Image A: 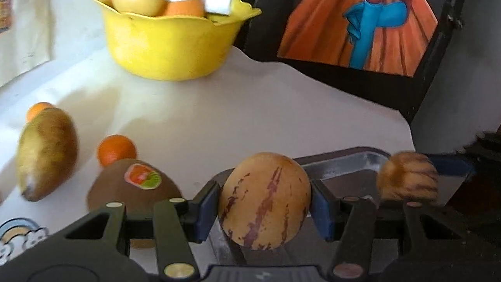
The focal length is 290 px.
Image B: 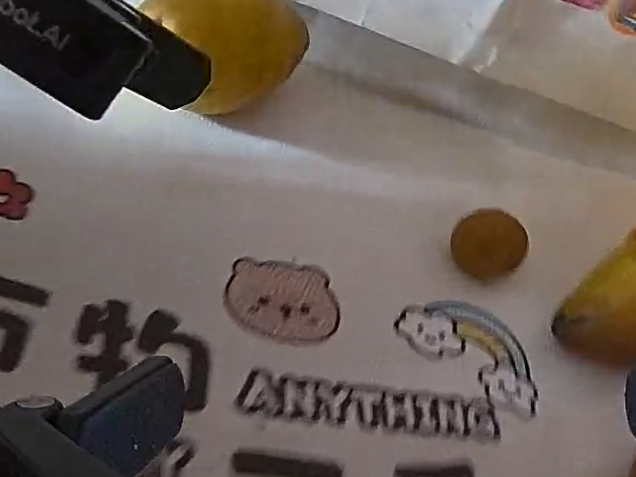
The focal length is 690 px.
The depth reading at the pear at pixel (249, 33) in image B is 239 mm.
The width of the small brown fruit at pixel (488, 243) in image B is 29 mm.
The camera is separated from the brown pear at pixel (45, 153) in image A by 157 mm.
